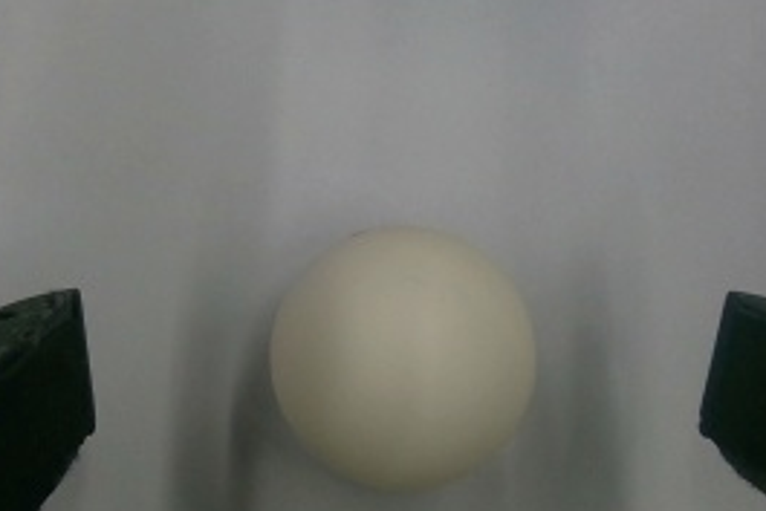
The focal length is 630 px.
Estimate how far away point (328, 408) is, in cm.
9.2
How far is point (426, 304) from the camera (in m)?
0.087
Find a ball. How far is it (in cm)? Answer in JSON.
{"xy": [400, 356], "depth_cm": 8.7}
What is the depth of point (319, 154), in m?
0.132
